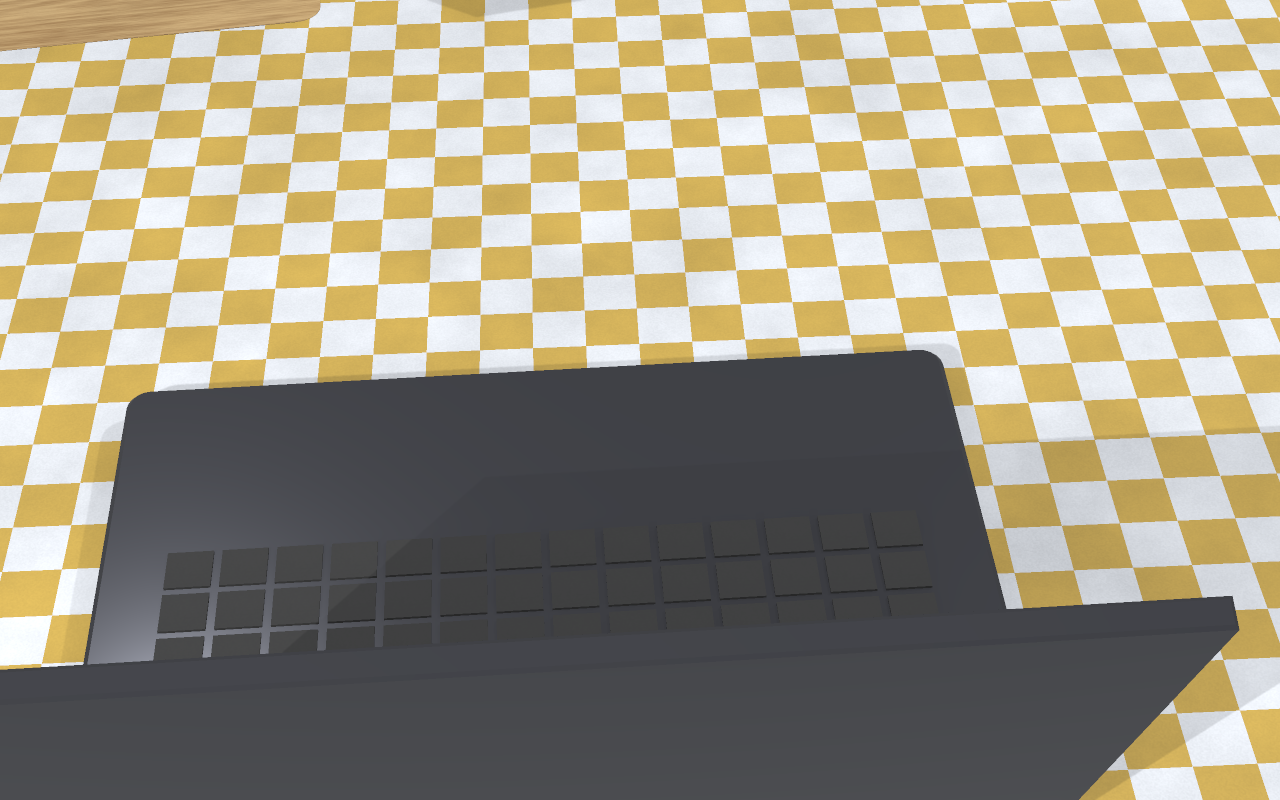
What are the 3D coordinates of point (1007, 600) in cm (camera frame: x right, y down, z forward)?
(12.8, 7.0, 67.9)

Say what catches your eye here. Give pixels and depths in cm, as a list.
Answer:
- laptop (579, 553): 67.9 cm

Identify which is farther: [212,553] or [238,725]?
[212,553]

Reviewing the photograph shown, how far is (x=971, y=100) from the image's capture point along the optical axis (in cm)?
88.8

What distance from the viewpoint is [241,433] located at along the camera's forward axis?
0.724 meters

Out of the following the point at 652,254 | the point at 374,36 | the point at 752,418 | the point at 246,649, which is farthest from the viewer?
the point at 374,36

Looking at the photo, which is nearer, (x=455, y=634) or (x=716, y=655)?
(x=716, y=655)

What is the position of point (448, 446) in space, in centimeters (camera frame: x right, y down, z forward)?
(-7.0, 1.7, 71.8)

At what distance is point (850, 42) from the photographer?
0.922m

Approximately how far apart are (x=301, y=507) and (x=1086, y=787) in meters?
0.292

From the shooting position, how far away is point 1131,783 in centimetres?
62.5

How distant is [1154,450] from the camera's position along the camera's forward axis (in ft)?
2.394

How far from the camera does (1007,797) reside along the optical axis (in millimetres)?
572

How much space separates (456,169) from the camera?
2.807 ft

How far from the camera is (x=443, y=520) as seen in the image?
0.692 metres

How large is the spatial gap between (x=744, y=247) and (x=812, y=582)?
194mm

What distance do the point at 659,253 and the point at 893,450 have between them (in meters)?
0.153

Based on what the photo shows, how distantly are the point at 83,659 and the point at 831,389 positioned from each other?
0.287m
